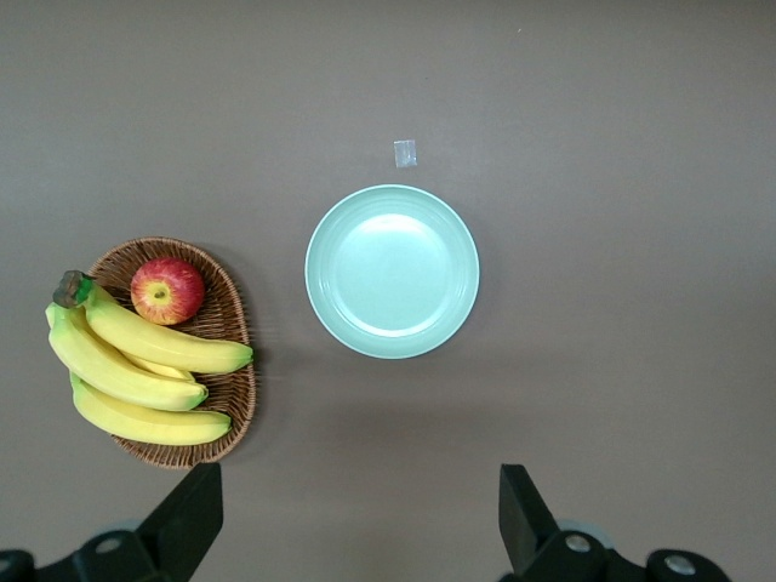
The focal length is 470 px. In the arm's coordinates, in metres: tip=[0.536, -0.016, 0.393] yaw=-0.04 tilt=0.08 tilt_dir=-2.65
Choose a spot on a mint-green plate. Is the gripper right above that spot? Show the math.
Mint-green plate: at (392, 270)
Going straight down, the gripper lands at: (406, 306)
Error right in the picture ≈ -0.016 m
Error up in the picture ≈ 0.041 m
Picture right, in the arm's axes = (cos(yaw), sin(yaw)) = (cos(-0.04), sin(-0.04)) = (0.999, -0.040)
Picture up, in the arm's axes = (-sin(yaw), cos(yaw)) = (0.040, 0.999)
Move = error right × picture right + error up × picture up = -0.016 × (0.999, -0.040) + 0.041 × (0.040, 0.999) = (-0.014, 0.042) m
New position = tip + move = (0.536, -0.016) + (-0.014, 0.042) = (0.522, 0.026) m
Distance to move = √((-0.014)² + 0.042²) = 0.044 m
Lined up (within 0.02 m)? 0.044 ≥ 0.02, so no
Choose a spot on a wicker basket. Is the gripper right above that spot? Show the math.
Wicker basket: at (230, 327)
Going straight down, the gripper lands at: (406, 306)
Error right in the picture ≈ -0.209 m
Error up in the picture ≈ -0.023 m
Picture right, in the arm's axes = (cos(yaw), sin(yaw)) = (cos(-0.04), sin(-0.04)) = (0.999, -0.040)
Picture up, in the arm's axes = (-sin(yaw), cos(yaw)) = (0.040, 0.999)
Move = error right × picture right + error up × picture up = -0.209 × (0.999, -0.040) + (-0.023) × (0.040, 0.999) = (-0.210, -0.015) m
New position = tip + move = (0.536, -0.016) + (-0.210, -0.015) = (0.326, -0.031) m
Distance to move = √((-0.210)² + (-0.015)²) = 0.211 m
Lined up (within 0.02 m)? 0.211 ≥ 0.02, so no
